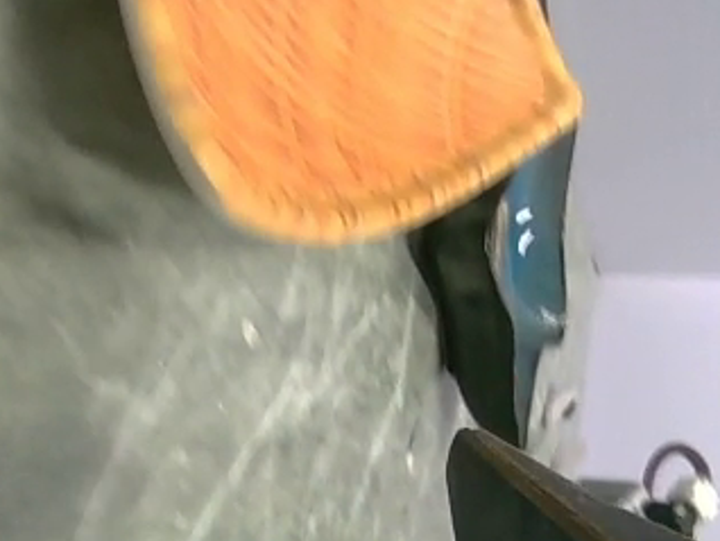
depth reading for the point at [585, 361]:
0.98 m
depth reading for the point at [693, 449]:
0.97 m
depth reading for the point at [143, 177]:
0.20 m
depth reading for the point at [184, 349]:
0.22 m
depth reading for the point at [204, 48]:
0.20 m
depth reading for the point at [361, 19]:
0.28 m
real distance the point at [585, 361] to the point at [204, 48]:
0.84 m
